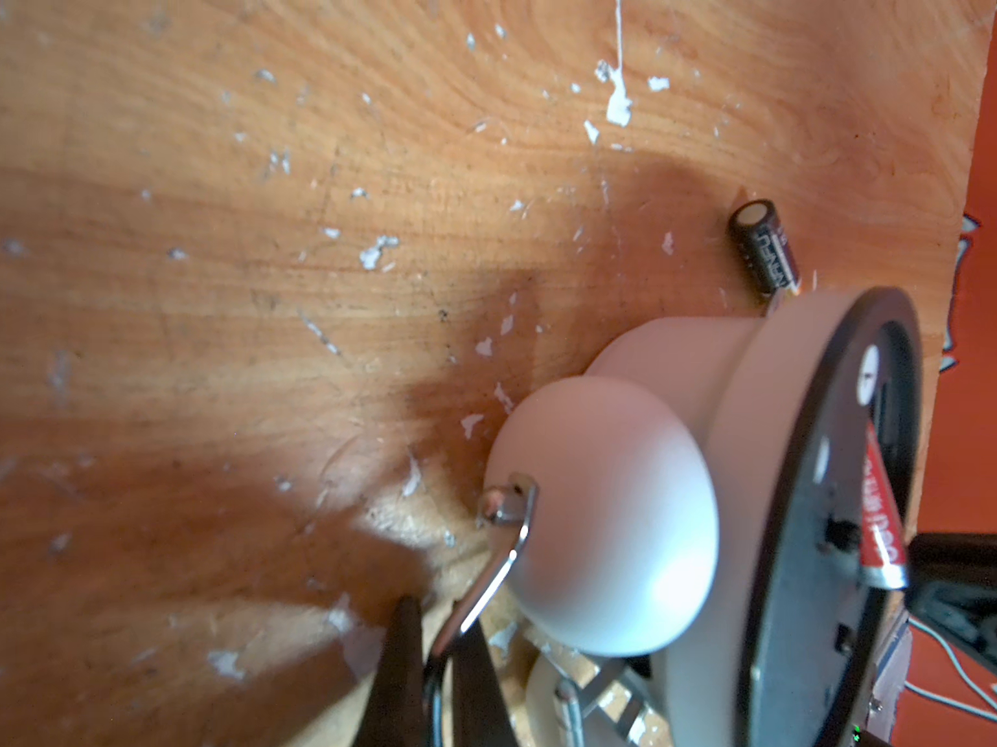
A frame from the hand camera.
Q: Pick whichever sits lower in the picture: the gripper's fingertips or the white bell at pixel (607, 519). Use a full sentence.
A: In the picture, the gripper's fingertips appear lower than the white bell at pixel (607, 519).
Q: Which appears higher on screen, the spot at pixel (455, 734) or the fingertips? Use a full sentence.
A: In the camera image, the fingertips appear higher than the spot at pixel (455, 734).
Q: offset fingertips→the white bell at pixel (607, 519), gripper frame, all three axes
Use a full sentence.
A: I can touch the white bell at pixel (607, 519) with my fingertips by moving 2.7 cm to the right, 3.5 cm up and 0.7 cm back.
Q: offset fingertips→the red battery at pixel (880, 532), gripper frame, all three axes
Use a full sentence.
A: I can touch the red battery at pixel (880, 532) with my fingertips by moving 11.3 cm to the right, 0.2 cm up and 2.2 cm forward.
